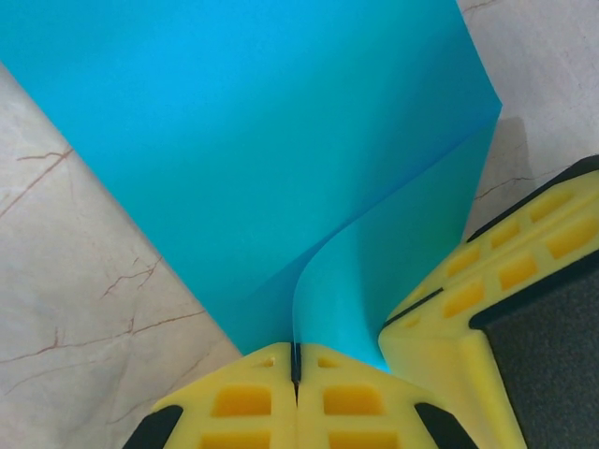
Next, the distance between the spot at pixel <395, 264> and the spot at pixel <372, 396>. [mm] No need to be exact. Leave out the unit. 40
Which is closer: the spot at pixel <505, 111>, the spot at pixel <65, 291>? spot at pixel <65, 291>
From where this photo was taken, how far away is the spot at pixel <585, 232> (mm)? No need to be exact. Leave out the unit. 67
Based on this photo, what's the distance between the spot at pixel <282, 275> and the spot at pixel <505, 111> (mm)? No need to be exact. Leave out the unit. 82
